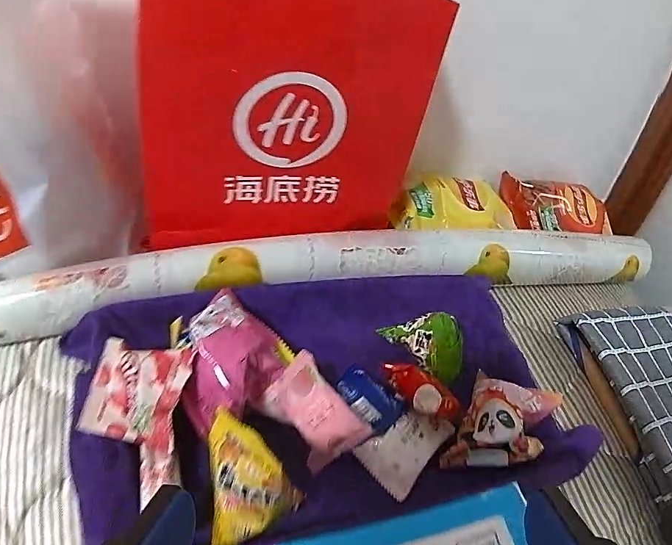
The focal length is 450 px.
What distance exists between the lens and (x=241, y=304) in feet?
1.169

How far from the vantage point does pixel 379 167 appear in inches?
15.21

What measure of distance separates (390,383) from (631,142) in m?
0.598

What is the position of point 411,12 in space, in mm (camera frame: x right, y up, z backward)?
(51, 196, -290)

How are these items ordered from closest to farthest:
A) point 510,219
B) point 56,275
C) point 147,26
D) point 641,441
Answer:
point 147,26 < point 56,275 < point 641,441 < point 510,219

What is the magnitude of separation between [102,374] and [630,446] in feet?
1.493

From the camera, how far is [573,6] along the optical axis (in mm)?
425

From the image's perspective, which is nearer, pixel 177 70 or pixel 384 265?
pixel 177 70

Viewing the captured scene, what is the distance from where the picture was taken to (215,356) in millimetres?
272

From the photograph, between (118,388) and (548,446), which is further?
(548,446)

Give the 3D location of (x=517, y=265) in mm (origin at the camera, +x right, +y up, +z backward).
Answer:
(185, 12, -439)

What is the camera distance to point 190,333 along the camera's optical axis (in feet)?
0.914

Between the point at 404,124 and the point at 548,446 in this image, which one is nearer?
the point at 548,446

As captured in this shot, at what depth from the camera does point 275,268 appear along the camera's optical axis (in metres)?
0.358

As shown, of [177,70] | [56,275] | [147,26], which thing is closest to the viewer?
[147,26]

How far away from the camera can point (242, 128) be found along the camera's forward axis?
1.072 feet

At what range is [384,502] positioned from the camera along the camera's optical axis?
0.274 meters

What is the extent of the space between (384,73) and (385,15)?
48 millimetres

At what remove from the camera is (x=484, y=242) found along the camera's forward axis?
423mm

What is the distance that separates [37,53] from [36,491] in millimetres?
292

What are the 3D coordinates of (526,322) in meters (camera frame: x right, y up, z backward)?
(0.201, -0.047, -0.449)

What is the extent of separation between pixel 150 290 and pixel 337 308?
0.156 meters

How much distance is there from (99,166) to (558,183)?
55.5 centimetres
